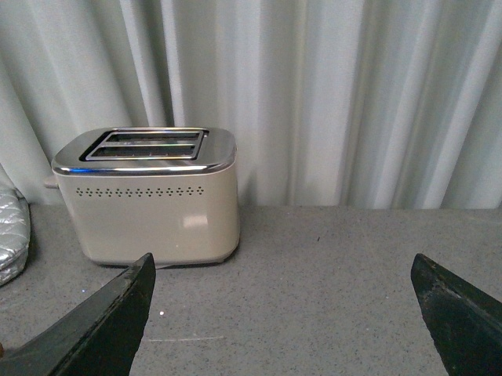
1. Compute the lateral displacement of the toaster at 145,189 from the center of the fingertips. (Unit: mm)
147 millimetres left
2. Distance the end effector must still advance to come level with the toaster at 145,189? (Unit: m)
0.277 metres
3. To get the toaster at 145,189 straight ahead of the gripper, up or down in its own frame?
down
